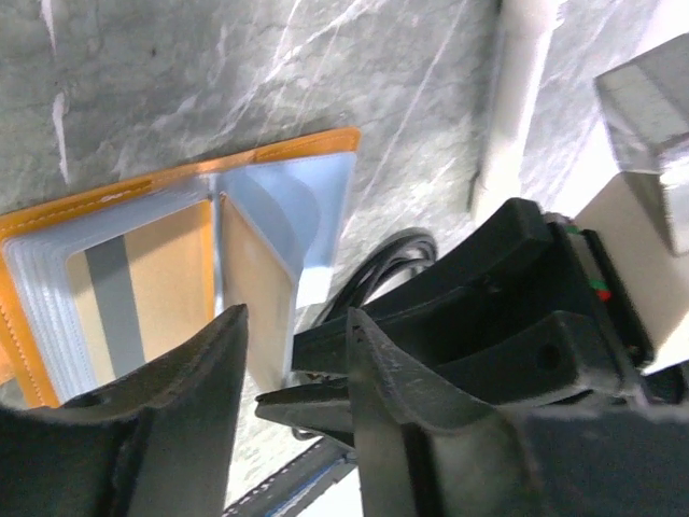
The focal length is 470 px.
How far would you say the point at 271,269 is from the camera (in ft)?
0.53

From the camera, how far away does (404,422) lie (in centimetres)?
6.1

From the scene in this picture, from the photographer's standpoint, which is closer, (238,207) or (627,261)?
(627,261)

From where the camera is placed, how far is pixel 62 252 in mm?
128

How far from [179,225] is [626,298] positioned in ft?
0.47

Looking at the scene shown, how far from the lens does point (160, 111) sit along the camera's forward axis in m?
0.15

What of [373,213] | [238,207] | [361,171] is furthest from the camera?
[373,213]

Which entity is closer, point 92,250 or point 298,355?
point 92,250

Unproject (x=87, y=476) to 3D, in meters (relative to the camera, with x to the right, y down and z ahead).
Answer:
(-0.028, 0.024, 0.049)

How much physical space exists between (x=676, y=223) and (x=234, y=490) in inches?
13.18

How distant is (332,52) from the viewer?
19.3 cm

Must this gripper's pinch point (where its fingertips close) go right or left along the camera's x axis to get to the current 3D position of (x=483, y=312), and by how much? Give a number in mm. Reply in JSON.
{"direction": "right", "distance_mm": 67}

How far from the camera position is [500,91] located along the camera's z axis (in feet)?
1.01

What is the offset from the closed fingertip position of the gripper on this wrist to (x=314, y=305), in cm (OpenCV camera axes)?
(-0.3, 1.1, 13.9)

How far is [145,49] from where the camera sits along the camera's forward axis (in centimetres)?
13.5

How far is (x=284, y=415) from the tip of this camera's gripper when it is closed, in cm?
5.3

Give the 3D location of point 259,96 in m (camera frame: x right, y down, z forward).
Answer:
(-0.033, -0.062, 0.176)

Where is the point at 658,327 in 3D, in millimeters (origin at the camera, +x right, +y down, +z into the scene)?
(87, 19, 134)

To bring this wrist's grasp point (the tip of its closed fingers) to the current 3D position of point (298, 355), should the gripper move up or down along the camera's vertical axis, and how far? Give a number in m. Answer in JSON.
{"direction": "down", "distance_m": 0.022}

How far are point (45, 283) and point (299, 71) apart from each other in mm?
121

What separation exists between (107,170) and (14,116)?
0.03 meters

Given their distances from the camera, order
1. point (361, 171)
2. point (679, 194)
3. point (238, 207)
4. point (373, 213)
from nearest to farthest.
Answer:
point (679, 194), point (238, 207), point (361, 171), point (373, 213)

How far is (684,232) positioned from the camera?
12.2 cm

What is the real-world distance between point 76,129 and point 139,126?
2.0 centimetres

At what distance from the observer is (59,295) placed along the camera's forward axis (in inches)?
5.30

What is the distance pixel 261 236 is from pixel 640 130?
0.371 ft

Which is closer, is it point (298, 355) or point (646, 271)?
point (646, 271)
